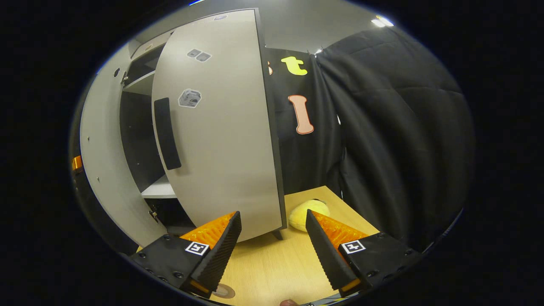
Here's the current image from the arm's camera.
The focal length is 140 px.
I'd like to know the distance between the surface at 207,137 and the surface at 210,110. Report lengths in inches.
approximately 2.4 inches
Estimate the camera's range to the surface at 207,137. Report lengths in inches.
approximately 9.8 inches
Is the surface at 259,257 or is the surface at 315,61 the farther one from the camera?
the surface at 315,61
